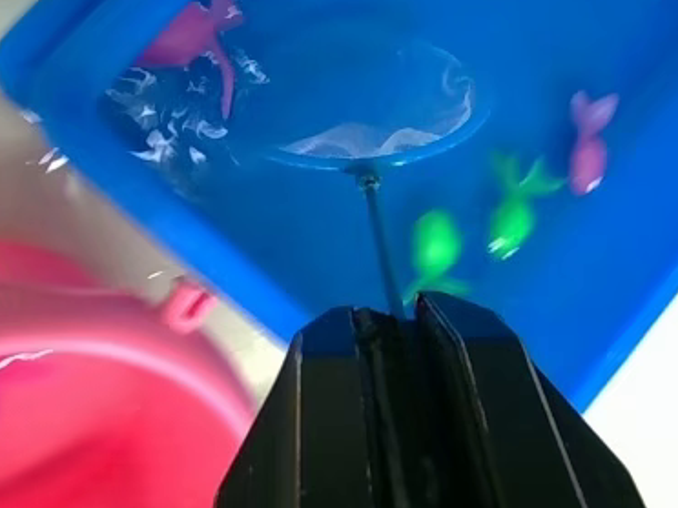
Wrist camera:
Can you tell me which is farther away, the spot at pixel x=607, y=286 or the spot at pixel x=487, y=361? Answer in a sentence.
Comparing the spot at pixel x=607, y=286 with the spot at pixel x=487, y=361, the object at greater depth is the spot at pixel x=607, y=286.
The spot at pixel x=493, y=274 — depth (inches)? No need to be exact. Answer in a sentence.
The estimated depth of the spot at pixel x=493, y=274 from the camera is 10 inches.
In this image, which is closer: the spot at pixel x=436, y=341 or the spot at pixel x=573, y=317? Answer in a sentence.
For the spot at pixel x=436, y=341 versus the spot at pixel x=573, y=317, closer to the camera is the spot at pixel x=436, y=341.
farther from camera: the spot at pixel x=447, y=321 than the spot at pixel x=534, y=20? True or false?
False
Can you measure the spot at pixel x=534, y=20 to the spot at pixel x=573, y=317 (inches)? No need to be exact. Answer in a sentence.
Between the spot at pixel x=534, y=20 and the spot at pixel x=573, y=317, the distance is 4 inches.
how far away is the spot at pixel x=436, y=341 from the spot at pixel x=607, y=286
(Unit: inches) No need to be exact. Answer in a sentence.
In the real scene, the spot at pixel x=607, y=286 and the spot at pixel x=436, y=341 are separated by 7 inches, point to point.
Taking depth into account, what's the distance between the spot at pixel x=447, y=321 and the spot at pixel x=493, y=274 (inches)? No need to be exact. Answer in a sentence.
Measured in 3D, the distance from the spot at pixel x=447, y=321 to the spot at pixel x=493, y=274 is 7 inches.
